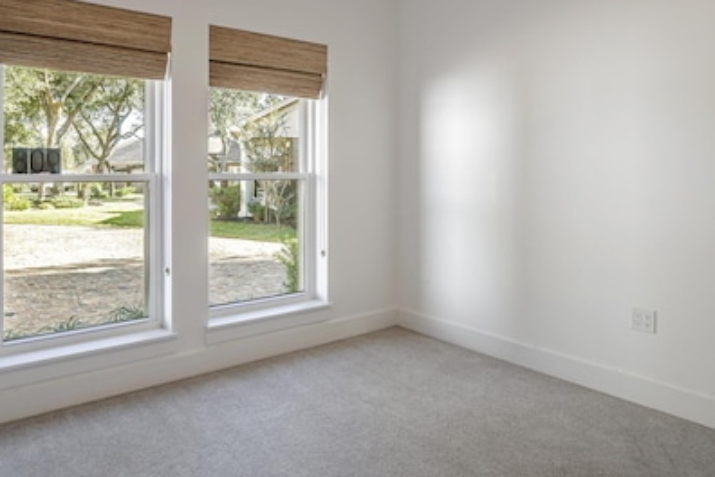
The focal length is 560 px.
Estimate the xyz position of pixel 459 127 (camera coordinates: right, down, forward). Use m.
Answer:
(0.72, -0.80, 3.98)

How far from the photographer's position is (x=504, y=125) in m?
3.70

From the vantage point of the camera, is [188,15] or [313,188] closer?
[188,15]

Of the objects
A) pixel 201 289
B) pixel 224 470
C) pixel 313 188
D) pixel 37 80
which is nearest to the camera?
pixel 224 470

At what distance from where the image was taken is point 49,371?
2942mm

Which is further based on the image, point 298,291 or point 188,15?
point 298,291

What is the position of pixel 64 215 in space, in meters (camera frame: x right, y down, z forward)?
(-1.64, -0.13, 3.07)

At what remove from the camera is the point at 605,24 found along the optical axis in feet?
10.3

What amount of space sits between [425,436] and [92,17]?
9.04ft

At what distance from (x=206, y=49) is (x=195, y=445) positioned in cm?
222

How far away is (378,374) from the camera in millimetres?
3551

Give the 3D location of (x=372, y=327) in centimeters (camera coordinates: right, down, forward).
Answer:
(11, 67, 445)

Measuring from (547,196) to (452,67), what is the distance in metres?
1.18

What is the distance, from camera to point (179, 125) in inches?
129

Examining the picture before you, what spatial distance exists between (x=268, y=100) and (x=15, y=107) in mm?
1594

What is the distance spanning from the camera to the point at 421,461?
256cm

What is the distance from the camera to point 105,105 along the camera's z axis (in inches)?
125

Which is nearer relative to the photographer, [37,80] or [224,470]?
[224,470]

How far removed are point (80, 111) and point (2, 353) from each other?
1348 millimetres

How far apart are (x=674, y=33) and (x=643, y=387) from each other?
1.87m

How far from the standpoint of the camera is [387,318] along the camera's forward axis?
455 centimetres

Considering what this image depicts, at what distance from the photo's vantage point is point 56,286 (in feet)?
10.2

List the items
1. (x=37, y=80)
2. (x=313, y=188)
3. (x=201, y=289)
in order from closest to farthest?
(x=37, y=80), (x=201, y=289), (x=313, y=188)
